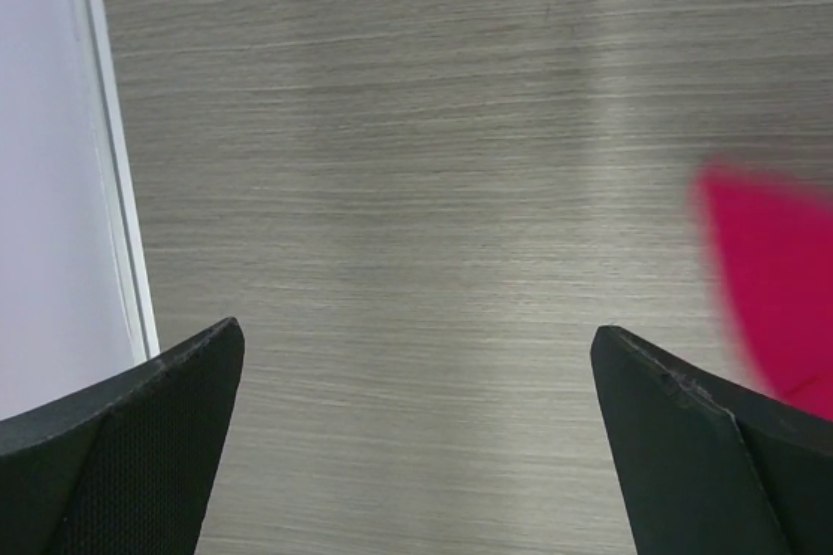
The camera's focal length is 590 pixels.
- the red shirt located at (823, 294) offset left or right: right 0.20m
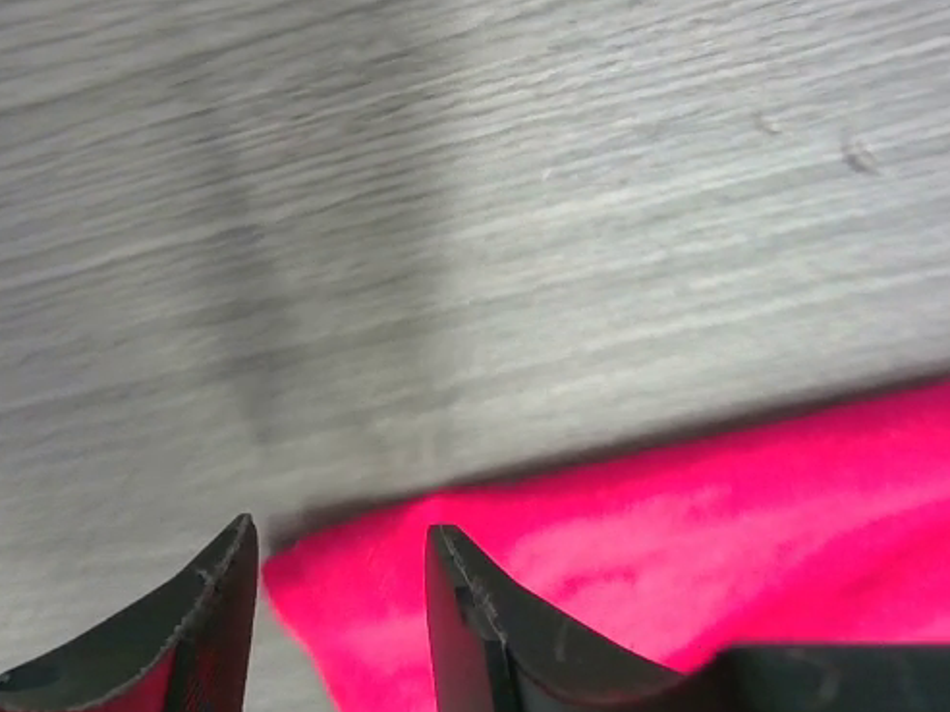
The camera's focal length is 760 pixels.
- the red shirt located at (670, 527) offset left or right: right 0.07m
